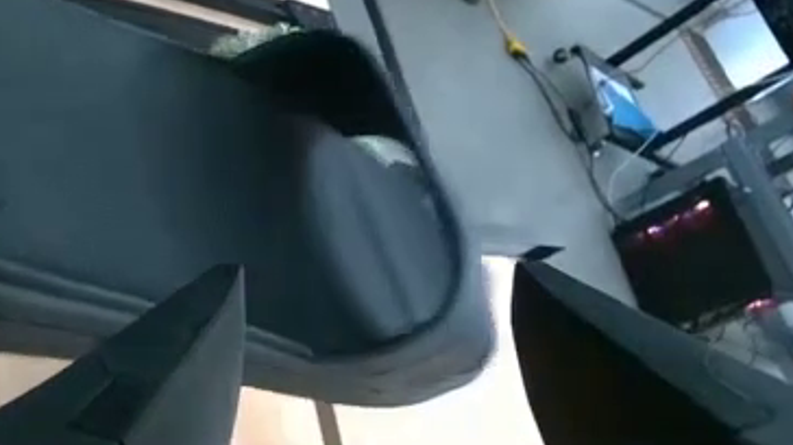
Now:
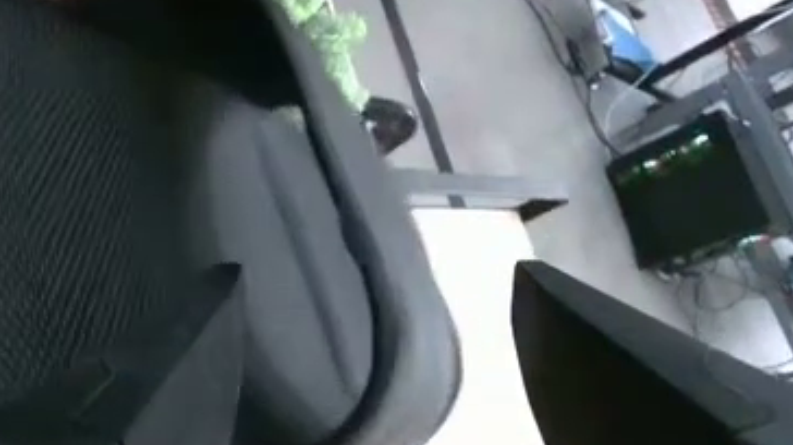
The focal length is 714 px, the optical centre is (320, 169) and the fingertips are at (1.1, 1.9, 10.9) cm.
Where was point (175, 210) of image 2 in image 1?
[293, 212]
